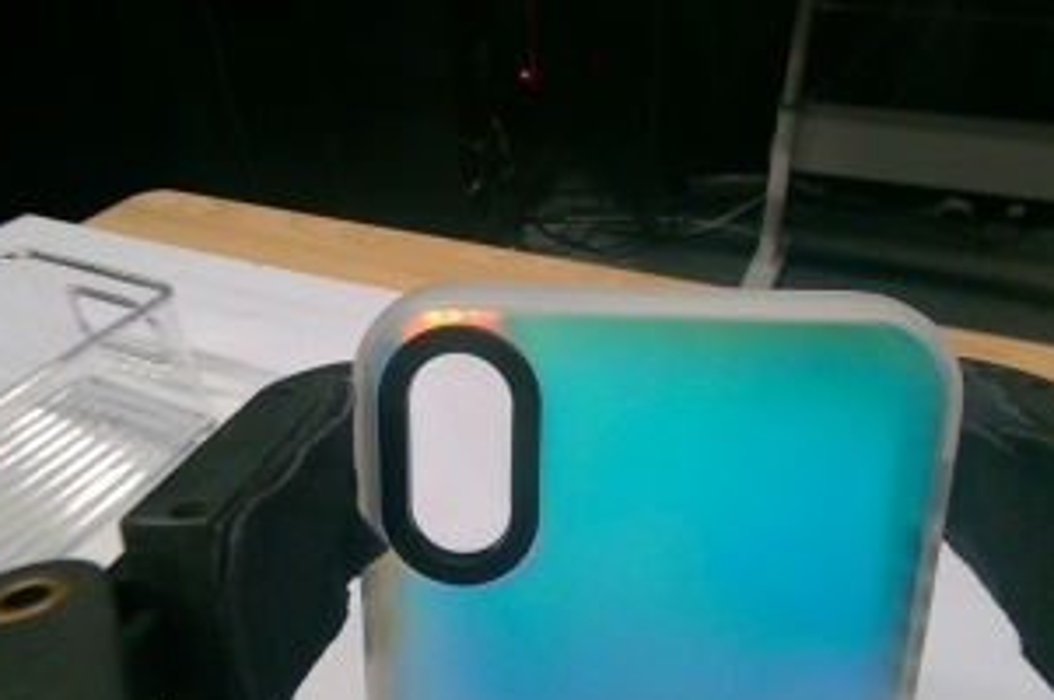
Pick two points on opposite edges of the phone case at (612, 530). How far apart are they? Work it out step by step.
Real size ≈ 6.5 cm
Endpoints: (379, 530), (940, 530)
Size in the image = 940 - 379 = 561 px
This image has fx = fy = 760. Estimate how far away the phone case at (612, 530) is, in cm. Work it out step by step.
Distance = focal length · real size / size in the image = 760 · 6.5 / 561 = 8.8 cm
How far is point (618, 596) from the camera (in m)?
0.090
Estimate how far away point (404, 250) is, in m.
0.520
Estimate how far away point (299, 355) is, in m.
0.395
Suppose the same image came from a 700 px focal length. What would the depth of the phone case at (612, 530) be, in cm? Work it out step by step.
Distance = focal length · real size / size in the image = 700 · 6.5 / 561 = 8.1 cm
